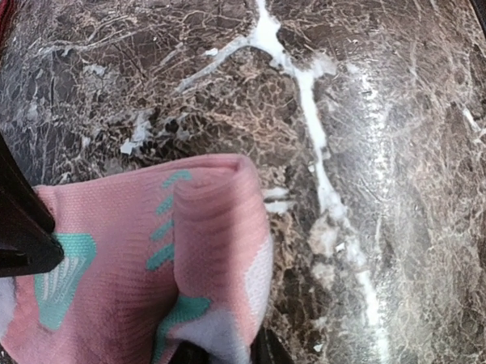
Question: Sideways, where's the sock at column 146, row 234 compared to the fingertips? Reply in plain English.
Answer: The lateral offset of the sock at column 146, row 234 from the gripper fingertips is 3.1 cm to the left.

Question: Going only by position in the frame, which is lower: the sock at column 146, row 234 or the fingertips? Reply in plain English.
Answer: In the frame, the fingertips appear lower than the sock at column 146, row 234.

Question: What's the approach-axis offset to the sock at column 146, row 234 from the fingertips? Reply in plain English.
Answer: The along-axis distance from the fingertips to the sock at column 146, row 234 works out to 2.2 cm.

